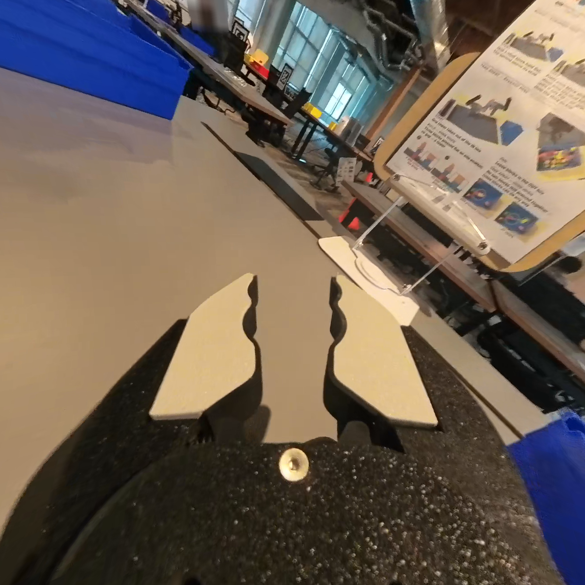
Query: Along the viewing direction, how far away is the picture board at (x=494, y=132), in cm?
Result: Around 40 cm.
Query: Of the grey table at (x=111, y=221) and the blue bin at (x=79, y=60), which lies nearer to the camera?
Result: The grey table.
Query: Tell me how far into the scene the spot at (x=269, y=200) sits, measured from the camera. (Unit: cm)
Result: Around 49 cm.
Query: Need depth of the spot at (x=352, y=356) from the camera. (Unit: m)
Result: Around 0.08 m.
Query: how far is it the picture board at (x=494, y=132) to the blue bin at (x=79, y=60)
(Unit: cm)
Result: Around 64 cm.
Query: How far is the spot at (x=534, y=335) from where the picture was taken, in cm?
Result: Around 129 cm.
